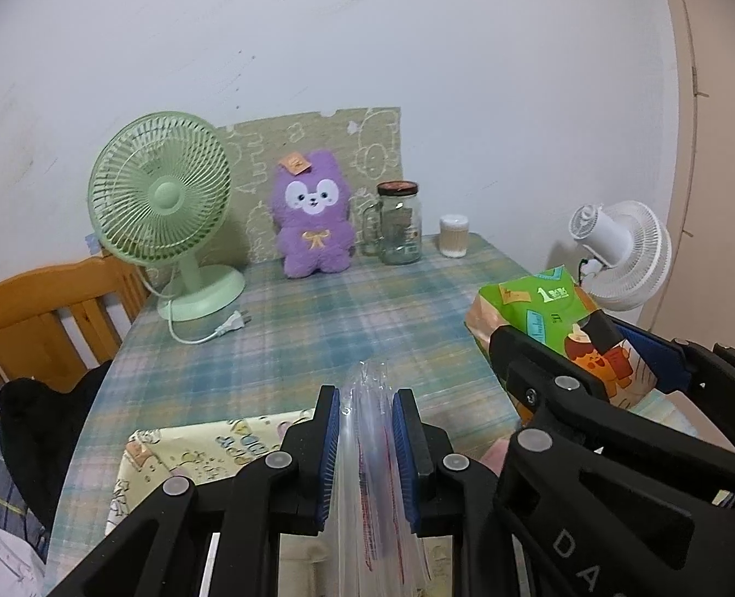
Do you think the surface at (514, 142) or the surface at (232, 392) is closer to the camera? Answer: the surface at (232, 392)
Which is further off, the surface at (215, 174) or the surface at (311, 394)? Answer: the surface at (215, 174)
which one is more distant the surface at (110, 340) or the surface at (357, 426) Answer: the surface at (110, 340)
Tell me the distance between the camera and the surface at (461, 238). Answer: 604 millimeters
